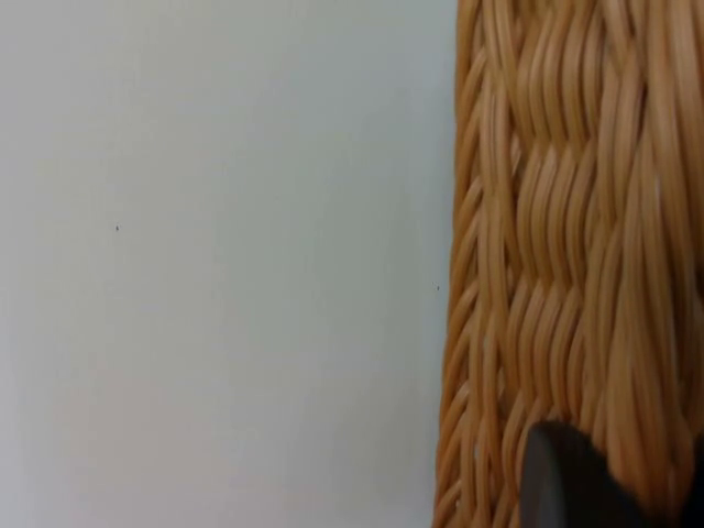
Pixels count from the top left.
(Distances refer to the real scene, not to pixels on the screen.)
Going straight from the spot at column 171, row 101 to the spot at column 21, row 381 covers 0.096 meters.
The spot at column 21, row 128 sits 0.194 meters from the camera.
From where the picture was taken, the spot at column 220, row 160 is about 0.226 meters away.
